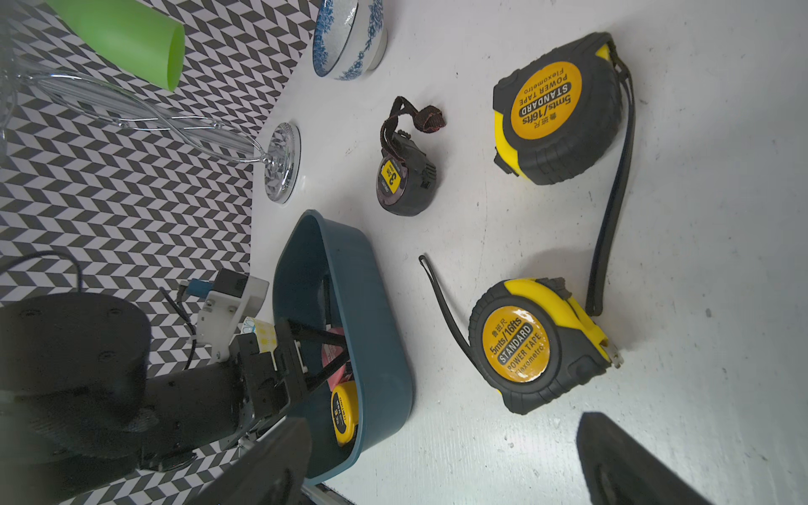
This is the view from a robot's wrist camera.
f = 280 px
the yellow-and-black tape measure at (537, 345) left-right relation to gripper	Right
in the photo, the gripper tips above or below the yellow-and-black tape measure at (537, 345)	Below
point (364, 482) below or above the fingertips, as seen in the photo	Below
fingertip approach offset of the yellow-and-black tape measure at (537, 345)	0.053 m
